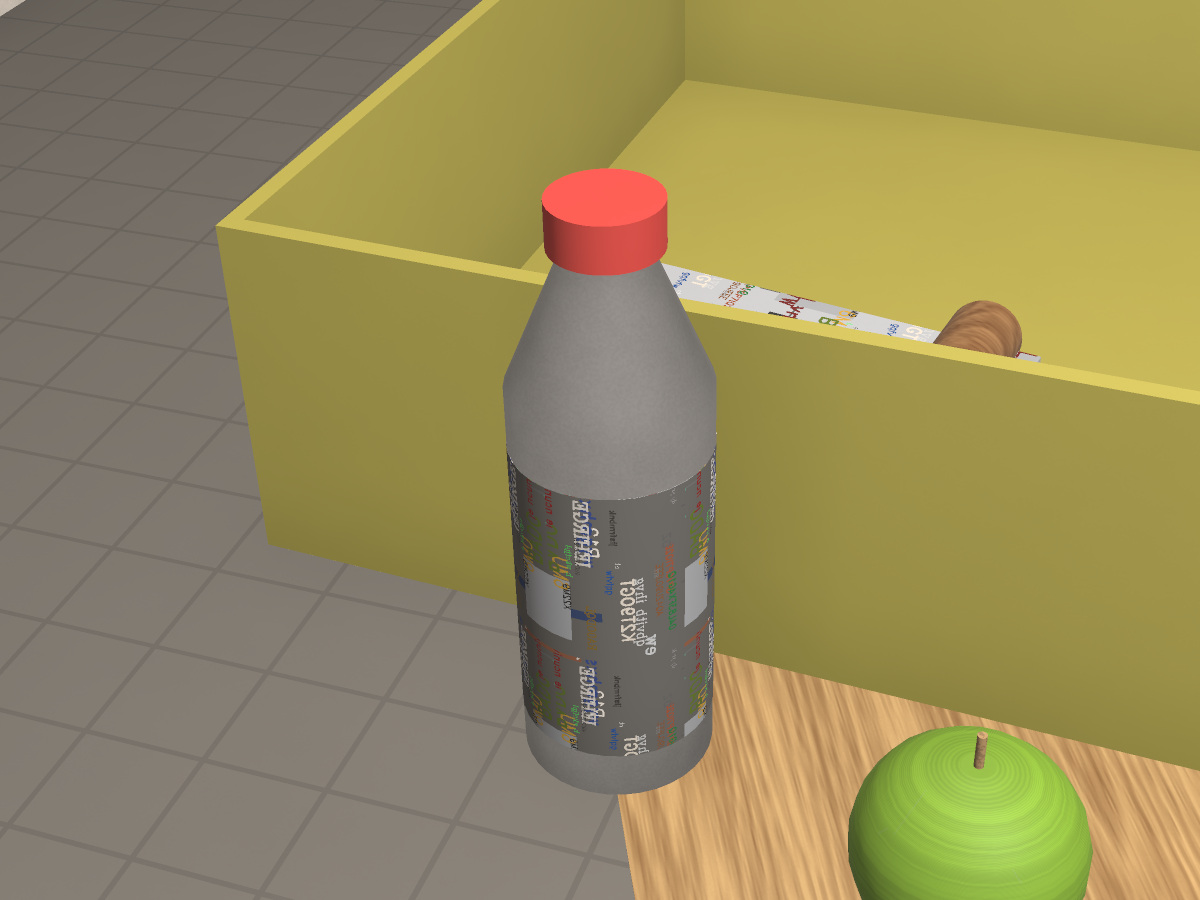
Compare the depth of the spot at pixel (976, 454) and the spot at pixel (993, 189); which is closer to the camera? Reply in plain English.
Between the spot at pixel (976, 454) and the spot at pixel (993, 189), the one closer to the camera is the spot at pixel (976, 454).

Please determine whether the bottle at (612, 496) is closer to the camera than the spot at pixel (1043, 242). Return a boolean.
True

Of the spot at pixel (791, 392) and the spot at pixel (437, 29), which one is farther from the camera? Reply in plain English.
From the camera's viewpoint, the farther of the spot at pixel (437, 29) and the spot at pixel (791, 392) is the spot at pixel (437, 29).

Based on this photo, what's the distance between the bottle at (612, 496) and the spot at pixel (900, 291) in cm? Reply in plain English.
As the crow flies, the bottle at (612, 496) to the spot at pixel (900, 291) is 31.0 cm.

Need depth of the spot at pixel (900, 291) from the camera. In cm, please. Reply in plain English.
Measured from the camera, the spot at pixel (900, 291) is 72.9 cm away.

